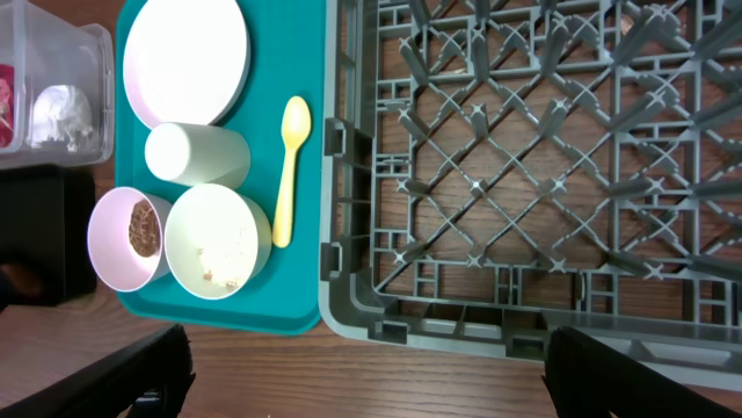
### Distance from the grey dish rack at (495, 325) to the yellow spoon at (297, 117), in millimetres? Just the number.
275

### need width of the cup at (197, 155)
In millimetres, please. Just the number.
60

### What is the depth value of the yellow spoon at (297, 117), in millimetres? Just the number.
397

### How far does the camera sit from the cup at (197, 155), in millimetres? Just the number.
364

